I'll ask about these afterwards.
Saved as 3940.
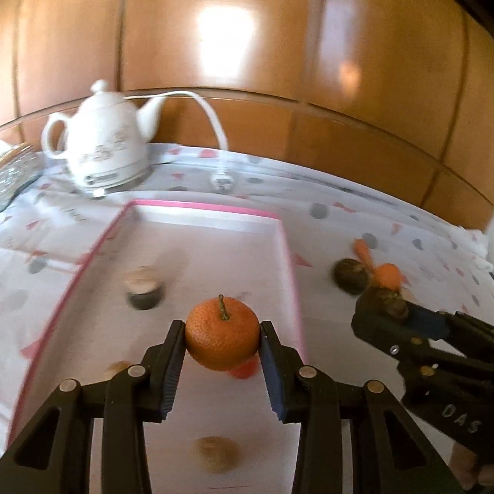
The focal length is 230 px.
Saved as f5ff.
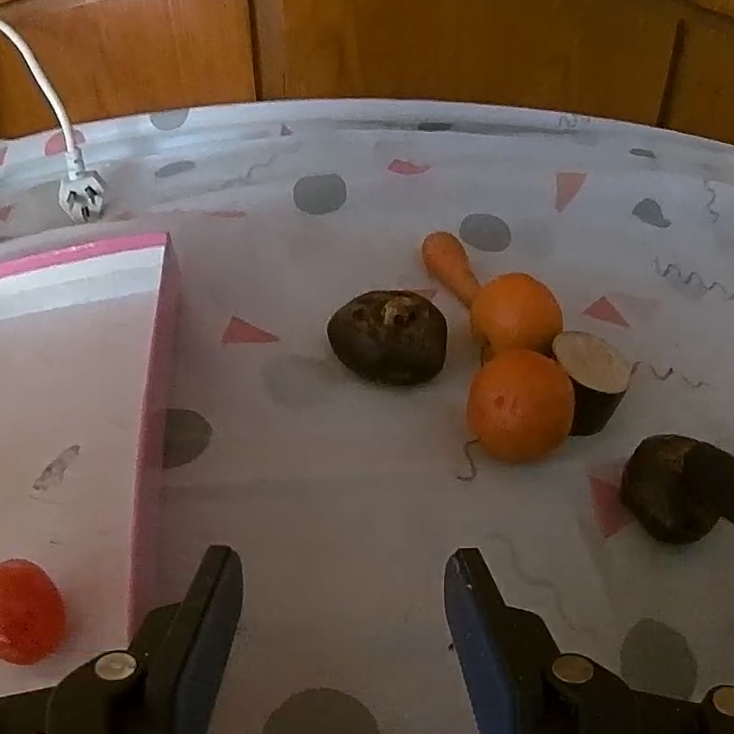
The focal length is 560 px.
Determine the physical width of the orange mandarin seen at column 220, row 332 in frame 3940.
For the orange mandarin seen at column 220, row 332 in frame 3940, the width is 36mm.

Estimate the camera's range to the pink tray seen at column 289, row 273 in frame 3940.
The z-distance from the camera to the pink tray seen at column 289, row 273 in frame 3940 is 202mm.

